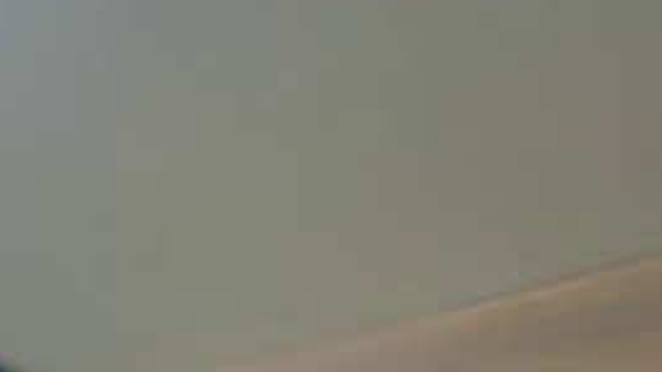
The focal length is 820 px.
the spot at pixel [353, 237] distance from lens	649 millimeters
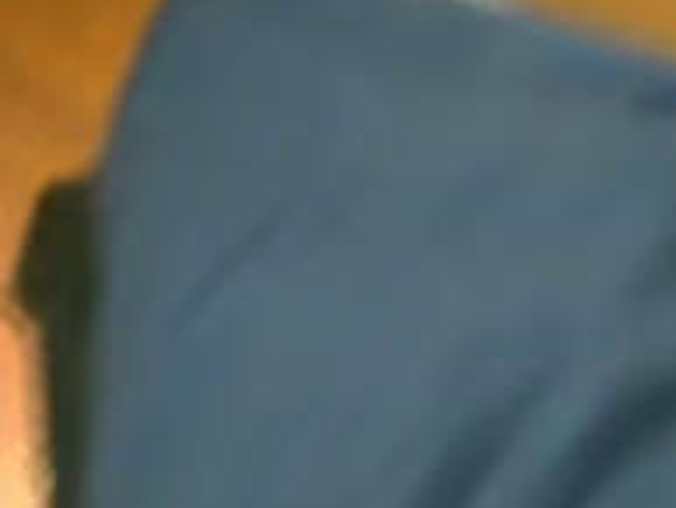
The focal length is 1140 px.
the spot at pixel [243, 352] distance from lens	294 millimeters
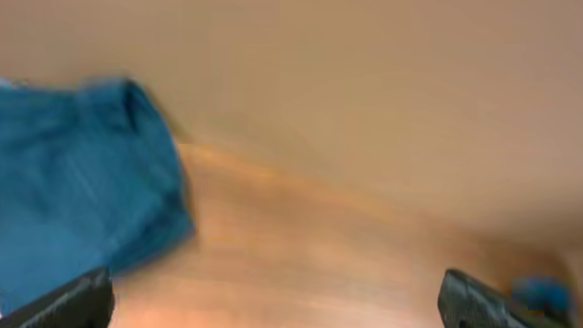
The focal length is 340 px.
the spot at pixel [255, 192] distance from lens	629 millimeters
